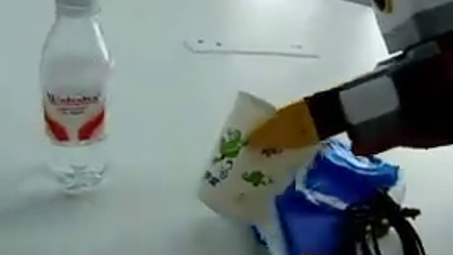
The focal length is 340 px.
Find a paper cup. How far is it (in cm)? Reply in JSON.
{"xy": [244, 177], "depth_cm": 22.7}
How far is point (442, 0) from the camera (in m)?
0.157
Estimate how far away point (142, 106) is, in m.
0.412
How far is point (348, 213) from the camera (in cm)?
29.9
